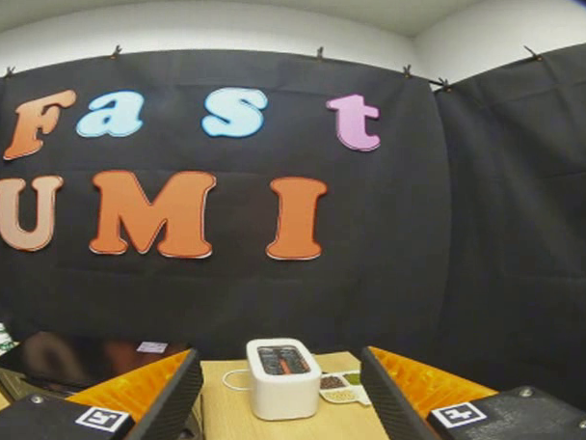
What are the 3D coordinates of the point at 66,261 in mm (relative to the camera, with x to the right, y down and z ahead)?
(-729, 143, 792)

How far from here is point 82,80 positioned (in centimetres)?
86.4

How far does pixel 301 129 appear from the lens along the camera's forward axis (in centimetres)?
102.3

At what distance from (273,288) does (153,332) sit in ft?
1.376

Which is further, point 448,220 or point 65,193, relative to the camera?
point 448,220

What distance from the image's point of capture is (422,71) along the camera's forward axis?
6.130 feet

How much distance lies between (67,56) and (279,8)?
4.519 ft

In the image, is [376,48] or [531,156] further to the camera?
[376,48]

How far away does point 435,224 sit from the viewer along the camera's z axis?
1.118 metres

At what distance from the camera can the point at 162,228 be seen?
890 millimetres

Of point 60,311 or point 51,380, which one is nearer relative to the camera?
point 51,380

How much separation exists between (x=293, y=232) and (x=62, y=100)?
3.424 ft

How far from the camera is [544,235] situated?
2.551 feet

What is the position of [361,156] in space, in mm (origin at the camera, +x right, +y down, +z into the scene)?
(248, -262, 1078)

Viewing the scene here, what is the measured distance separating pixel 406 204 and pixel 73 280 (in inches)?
47.11

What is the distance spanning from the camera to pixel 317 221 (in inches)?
39.59

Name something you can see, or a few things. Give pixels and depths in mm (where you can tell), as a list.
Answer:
- small green-capped bottle (0,336)
- toaster oven (80,360): 448 mm
- white pop-up toaster (282,378): 533 mm

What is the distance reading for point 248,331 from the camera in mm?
913
